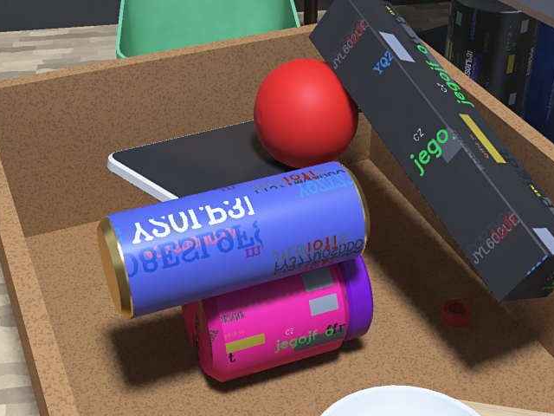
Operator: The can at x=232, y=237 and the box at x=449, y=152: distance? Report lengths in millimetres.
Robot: 126
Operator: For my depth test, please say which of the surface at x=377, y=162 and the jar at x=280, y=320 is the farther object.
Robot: surface at x=377, y=162
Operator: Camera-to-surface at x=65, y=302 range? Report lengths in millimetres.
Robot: 585
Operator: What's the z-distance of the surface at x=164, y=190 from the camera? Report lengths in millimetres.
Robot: 507
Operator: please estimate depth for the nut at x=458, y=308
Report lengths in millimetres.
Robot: 575
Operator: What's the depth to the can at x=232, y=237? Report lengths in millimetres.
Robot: 450
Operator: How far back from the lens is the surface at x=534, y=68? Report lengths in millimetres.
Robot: 737
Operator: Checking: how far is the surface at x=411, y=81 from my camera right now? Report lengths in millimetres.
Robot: 506
